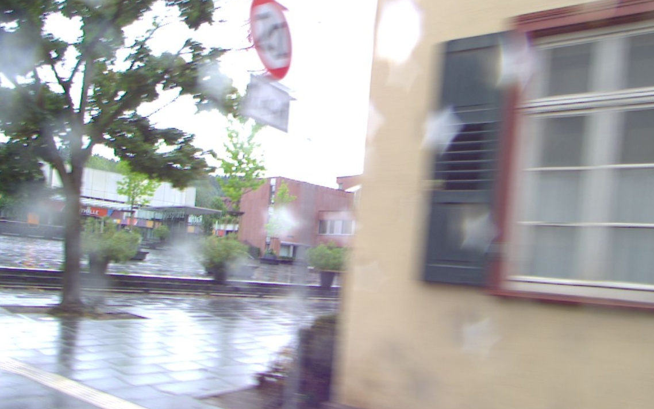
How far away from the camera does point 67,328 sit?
8.18m

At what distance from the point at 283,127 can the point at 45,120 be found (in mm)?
6581

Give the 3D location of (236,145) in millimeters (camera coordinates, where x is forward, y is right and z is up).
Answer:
(21810, -3438, 2126)

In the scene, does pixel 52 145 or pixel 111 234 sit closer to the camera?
pixel 52 145

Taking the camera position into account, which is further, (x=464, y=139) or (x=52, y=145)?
(x=52, y=145)

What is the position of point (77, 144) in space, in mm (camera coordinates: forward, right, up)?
(10093, -4398, 1006)

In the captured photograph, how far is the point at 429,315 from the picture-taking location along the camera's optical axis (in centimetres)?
358

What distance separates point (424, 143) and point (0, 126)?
813 cm

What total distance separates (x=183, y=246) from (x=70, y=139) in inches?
1938

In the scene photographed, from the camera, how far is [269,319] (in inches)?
444

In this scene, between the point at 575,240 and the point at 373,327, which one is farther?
the point at 373,327

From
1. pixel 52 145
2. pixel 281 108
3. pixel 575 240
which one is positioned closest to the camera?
pixel 575 240

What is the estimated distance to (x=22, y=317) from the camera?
897 centimetres

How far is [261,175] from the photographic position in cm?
2290

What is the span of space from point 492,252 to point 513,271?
0.58ft

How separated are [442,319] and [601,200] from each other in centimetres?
112

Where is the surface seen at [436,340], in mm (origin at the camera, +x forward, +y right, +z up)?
(3504, 687, -826)

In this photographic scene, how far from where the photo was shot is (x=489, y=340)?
11.0ft

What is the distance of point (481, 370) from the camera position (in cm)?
332

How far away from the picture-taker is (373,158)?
4.01 m

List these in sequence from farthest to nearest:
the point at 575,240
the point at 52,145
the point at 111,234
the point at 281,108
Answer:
the point at 111,234
the point at 52,145
the point at 281,108
the point at 575,240

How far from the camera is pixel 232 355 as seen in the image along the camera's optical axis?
7202 mm

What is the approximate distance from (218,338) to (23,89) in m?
5.19
